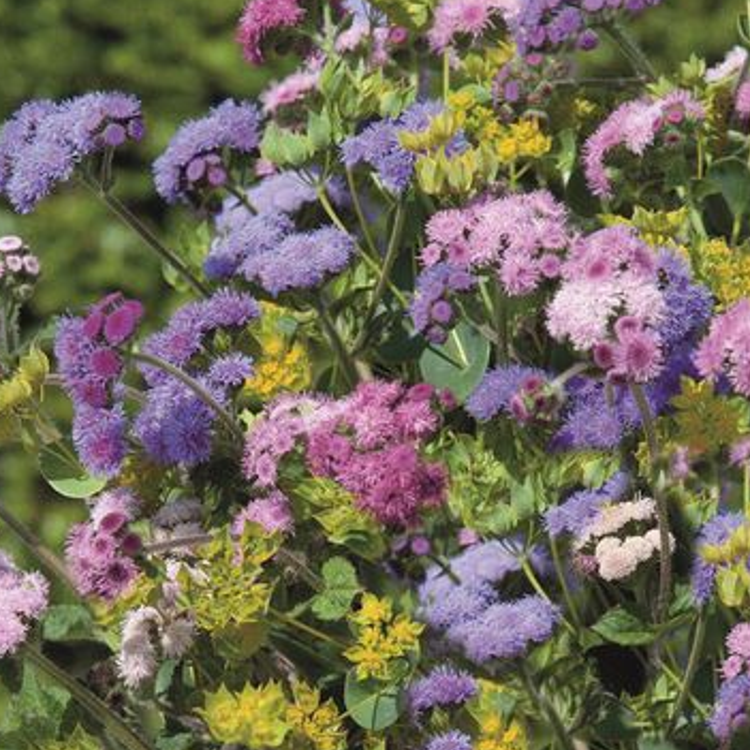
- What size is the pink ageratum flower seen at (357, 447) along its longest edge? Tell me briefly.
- Approximately 2.5 inches.
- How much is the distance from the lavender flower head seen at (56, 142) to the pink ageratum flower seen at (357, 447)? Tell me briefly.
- Straight line: 7.2 inches.
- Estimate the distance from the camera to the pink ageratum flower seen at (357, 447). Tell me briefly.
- About 42.4 inches.
